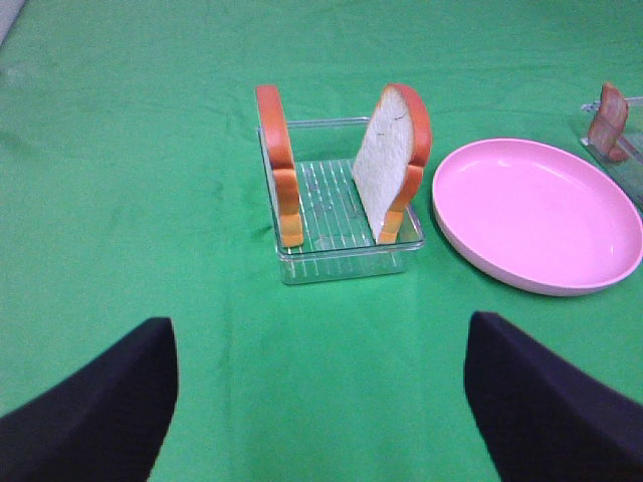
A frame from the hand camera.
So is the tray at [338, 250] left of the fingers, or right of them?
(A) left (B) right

B

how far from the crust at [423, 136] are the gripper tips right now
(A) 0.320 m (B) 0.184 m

A

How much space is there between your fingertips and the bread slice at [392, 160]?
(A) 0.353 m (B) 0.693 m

A

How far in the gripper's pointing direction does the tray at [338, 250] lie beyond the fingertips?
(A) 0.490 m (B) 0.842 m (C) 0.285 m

C

